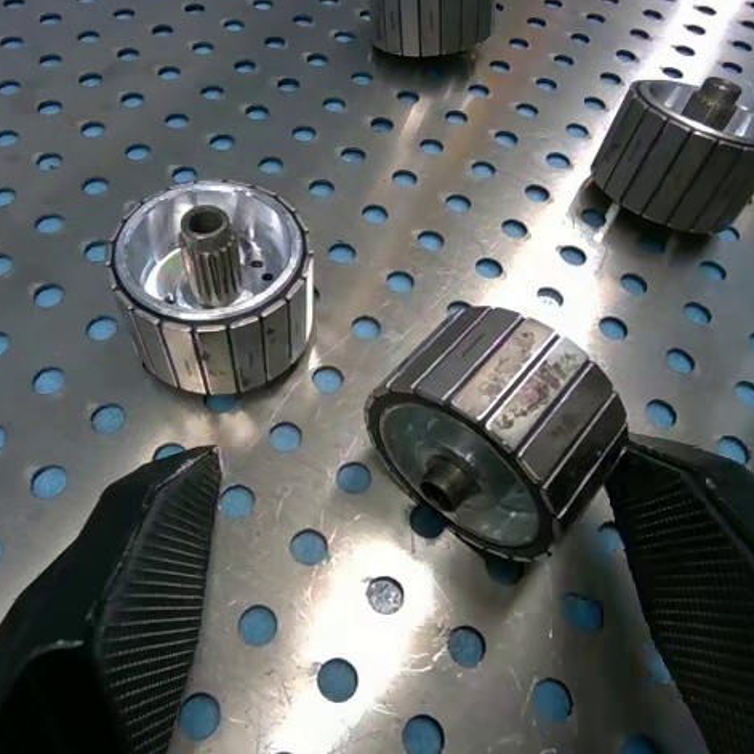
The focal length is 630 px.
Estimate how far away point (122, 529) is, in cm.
7.2
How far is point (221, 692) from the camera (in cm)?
9.1
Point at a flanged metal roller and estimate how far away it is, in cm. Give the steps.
Location: (210, 266)
Edge pixels: (212, 181), (212, 393)
Apparent size = 393 − 181 = 212 px
Actual size ≈ 3.8 cm
Depth = focal length × actual size / apparent size = 630 × 3.8 / 212 = 11.3 cm
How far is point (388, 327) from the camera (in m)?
0.13
